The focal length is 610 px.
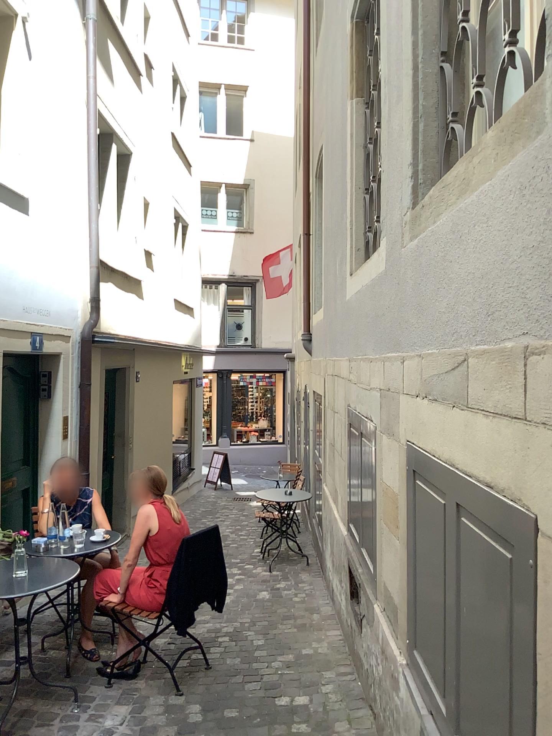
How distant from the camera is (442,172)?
7.46 ft

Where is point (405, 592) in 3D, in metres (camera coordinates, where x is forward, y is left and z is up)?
(2.35, -0.49, -0.86)

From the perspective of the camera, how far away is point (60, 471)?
420 cm

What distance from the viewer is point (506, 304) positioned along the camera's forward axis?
1402 millimetres

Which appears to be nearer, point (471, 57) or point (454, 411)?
point (454, 411)

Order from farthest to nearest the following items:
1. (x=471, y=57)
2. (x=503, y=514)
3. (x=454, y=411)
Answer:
(x=471, y=57)
(x=454, y=411)
(x=503, y=514)

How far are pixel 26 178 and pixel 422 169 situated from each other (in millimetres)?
3744

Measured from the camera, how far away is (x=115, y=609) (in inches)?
147

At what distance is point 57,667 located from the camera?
3721 mm

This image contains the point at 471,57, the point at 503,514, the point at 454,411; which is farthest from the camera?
the point at 471,57

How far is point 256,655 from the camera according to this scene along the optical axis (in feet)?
12.7

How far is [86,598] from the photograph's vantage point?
14.3ft

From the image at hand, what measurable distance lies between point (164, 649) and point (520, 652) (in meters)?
3.13

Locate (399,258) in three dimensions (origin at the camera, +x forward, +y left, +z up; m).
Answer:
(2.57, -0.51, 0.45)

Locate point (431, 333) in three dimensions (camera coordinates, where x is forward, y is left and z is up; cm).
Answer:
(208, -52, 11)

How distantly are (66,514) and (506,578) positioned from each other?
348 centimetres

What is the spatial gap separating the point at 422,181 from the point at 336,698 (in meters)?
2.64

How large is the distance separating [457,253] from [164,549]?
2.60 m

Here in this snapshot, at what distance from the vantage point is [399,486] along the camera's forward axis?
2510mm

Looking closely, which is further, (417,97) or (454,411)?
(417,97)

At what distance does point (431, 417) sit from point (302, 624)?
113 inches

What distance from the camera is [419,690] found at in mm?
2113

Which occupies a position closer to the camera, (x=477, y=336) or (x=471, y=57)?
(x=477, y=336)
